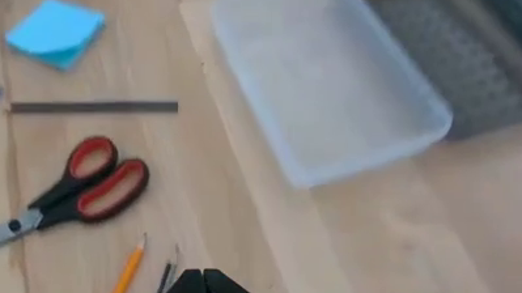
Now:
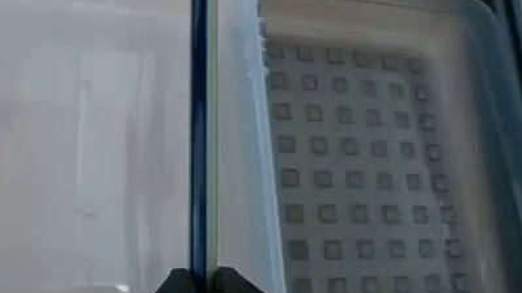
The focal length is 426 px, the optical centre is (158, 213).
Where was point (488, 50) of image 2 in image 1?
out of view
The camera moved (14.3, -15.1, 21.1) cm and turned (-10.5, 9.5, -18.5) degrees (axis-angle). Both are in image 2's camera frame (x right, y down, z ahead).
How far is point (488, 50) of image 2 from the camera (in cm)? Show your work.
Match in image 1: out of view, so can't triangulate
Depth by eye ≈ 23.0 cm
